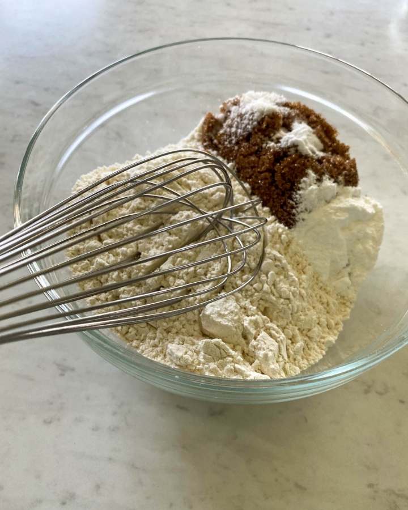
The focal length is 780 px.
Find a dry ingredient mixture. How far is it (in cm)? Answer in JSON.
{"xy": [295, 247], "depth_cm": 40.9}
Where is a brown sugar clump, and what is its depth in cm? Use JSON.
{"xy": [273, 157], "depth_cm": 41.7}
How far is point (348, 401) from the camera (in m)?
0.398
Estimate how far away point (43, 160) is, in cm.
42.7
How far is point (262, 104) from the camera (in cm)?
42.5
